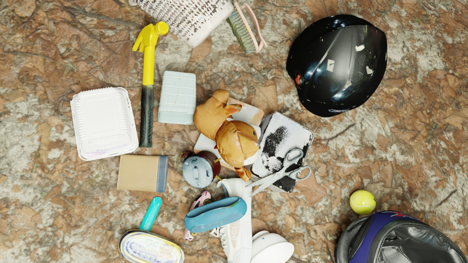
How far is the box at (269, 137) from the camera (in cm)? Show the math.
Edges: (200, 134), (296, 183)
Physical size ≈ 27.5 cm
Apparent size = sqrt((296 - 200)^2 + (183 - 134)^2) = 108 px
Focal length ≈ 340 px
Depth = focal length * physical size / apparent size = 340 * 27.5 / 108 = 86.6 cm
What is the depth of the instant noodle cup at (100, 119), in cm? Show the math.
Edges: (98, 88), (111, 156)
Physical size ≈ 16.3 cm
Apparent size = sqrt((111 - 98)^2 + (156 - 88)^2) = 69 px
Depth = focal length * physical size / apparent size = 340 * 16.3 / 69 = 80.3 cm
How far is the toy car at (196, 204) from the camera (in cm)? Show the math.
Edges: (207, 190), (185, 239)
Physical size ≈ 12.7 cm
Apparent size = sqrt((207 - 185)^2 + (239 - 190)^2) = 54 px
Depth = focal length * physical size / apparent size = 340 * 12.7 / 54 = 80.0 cm
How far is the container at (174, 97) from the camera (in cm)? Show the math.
Edges: (177, 71), (177, 124)
Physical size ≈ 13.0 cm
Apparent size = 124 - 71 = 53 px
Depth = focal length * physical size / apparent size = 340 * 13.0 / 53 = 83.4 cm
